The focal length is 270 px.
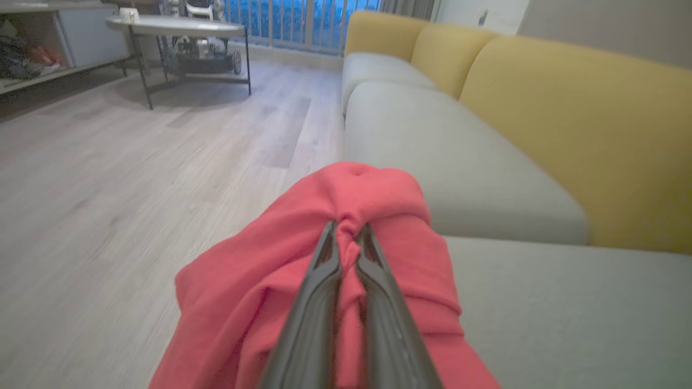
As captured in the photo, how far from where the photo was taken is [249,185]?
1.097 m

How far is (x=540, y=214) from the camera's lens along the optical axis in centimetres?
63.0

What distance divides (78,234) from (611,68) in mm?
1610

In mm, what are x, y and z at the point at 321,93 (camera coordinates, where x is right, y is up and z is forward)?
(-192, 790, 2220)

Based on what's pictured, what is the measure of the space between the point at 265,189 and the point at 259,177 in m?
0.093

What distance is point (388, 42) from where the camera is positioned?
2.229 meters

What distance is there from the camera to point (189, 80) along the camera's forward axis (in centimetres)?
183.0

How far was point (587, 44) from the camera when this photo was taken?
1014 mm

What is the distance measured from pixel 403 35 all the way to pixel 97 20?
2148 millimetres

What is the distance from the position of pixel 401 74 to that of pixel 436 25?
707 mm

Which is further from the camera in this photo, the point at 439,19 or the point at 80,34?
the point at 439,19

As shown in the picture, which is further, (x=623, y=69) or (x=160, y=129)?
(x=160, y=129)

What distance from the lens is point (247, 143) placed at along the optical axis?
1364 mm

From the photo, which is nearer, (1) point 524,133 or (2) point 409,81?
(1) point 524,133

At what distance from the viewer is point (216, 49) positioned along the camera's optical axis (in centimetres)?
229.0

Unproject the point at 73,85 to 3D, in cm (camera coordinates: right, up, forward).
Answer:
(-185.1, 70.2, 171.7)

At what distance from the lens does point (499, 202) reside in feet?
2.090
